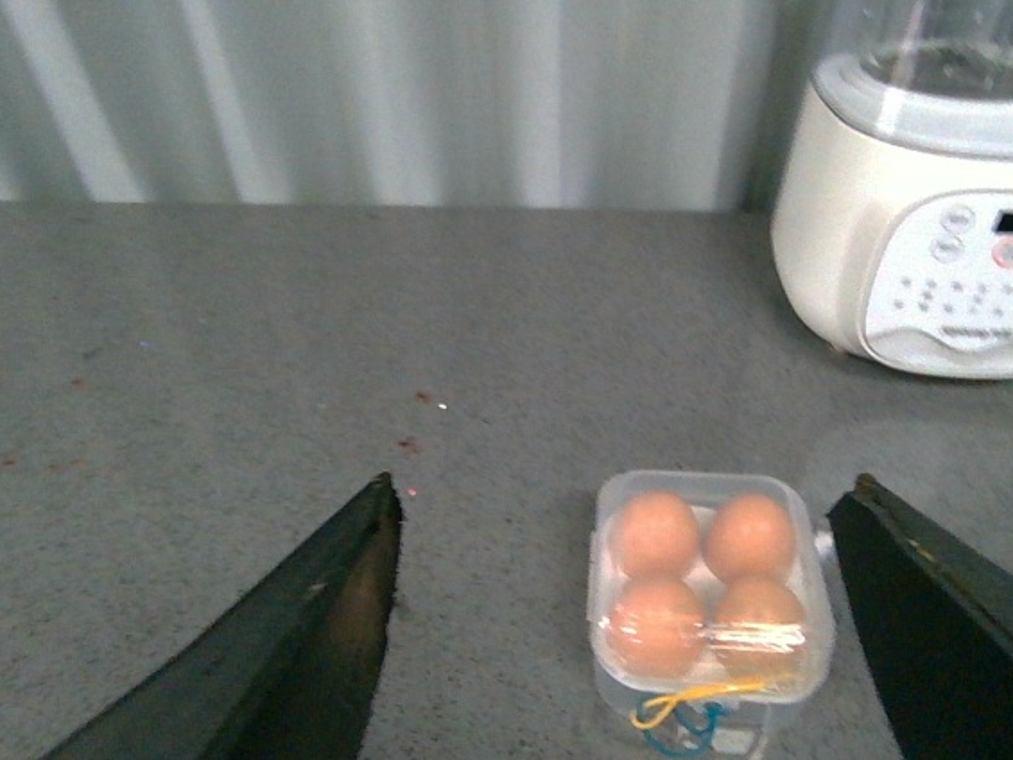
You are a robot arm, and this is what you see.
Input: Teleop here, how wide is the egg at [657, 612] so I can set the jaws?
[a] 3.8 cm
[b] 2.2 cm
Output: a
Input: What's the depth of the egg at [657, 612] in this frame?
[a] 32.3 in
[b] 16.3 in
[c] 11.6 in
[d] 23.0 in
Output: c
